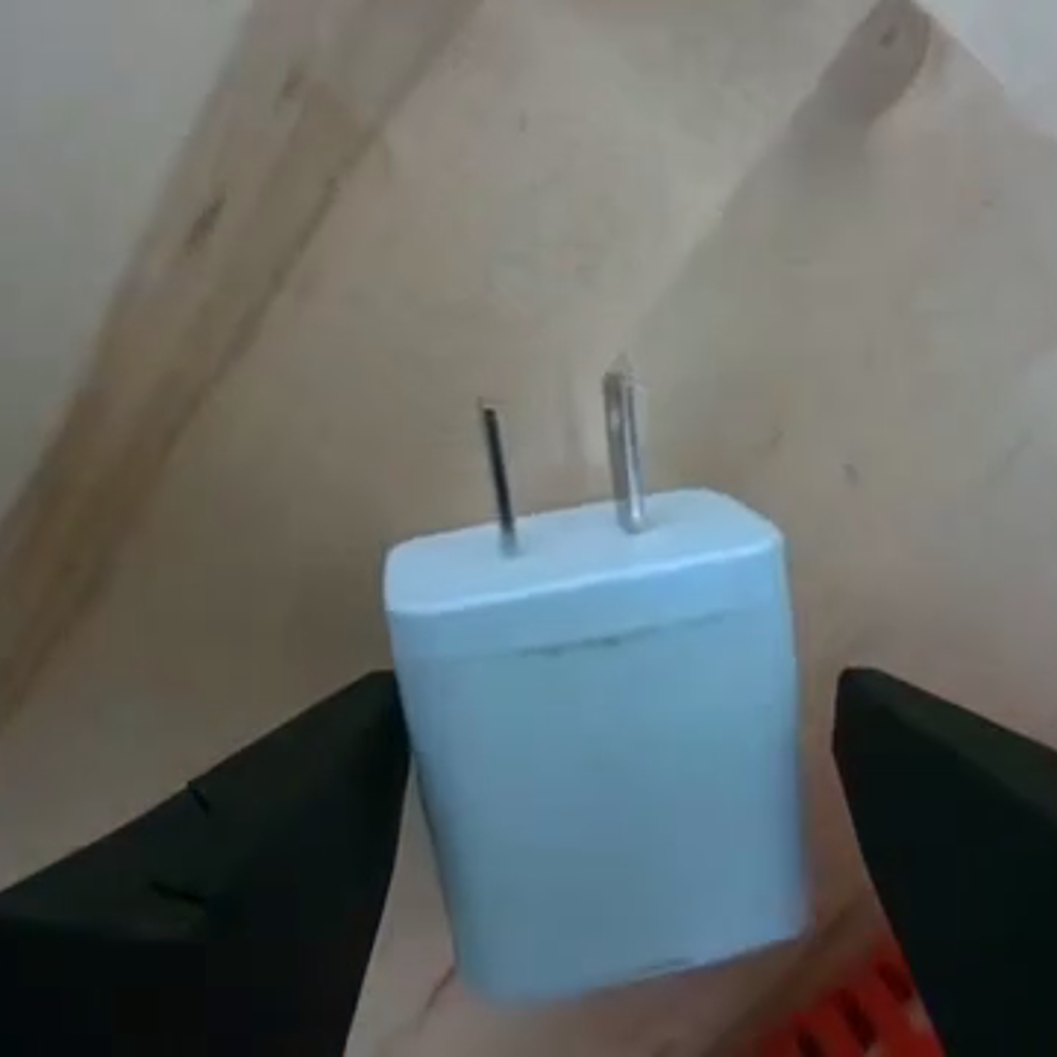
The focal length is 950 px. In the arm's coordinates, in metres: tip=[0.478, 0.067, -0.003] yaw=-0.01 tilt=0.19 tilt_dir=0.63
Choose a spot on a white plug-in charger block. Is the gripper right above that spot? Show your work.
White plug-in charger block: at (600, 747)
Spot straight below the gripper: (630, 702)
Error right in the picture ≈ -0.008 m
Error up in the picture ≈ 0.004 m
Picture right, in the arm's axes = (cos(yaw), sin(yaw)) = (cos(-0.01), sin(-0.01)) = (1.000, -0.010)
Picture up, in the arm's axes = (-sin(yaw), cos(yaw)) = (0.010, 1.000)
Move = error right * picture right + error up * picture up = -0.008 * (1.000, -0.010) + 0.004 * (0.010, 1.000) = (-0.008, 0.004) m
Target = tip + move = (0.478, 0.067) + (-0.008, 0.004) = (0.470, 0.071) m
Length of the move = sqrt((-0.008)^2 + 0.004^2) = 0.009 m
Lined up (within 0.02 m)? 0.009 < 0.02, so yes
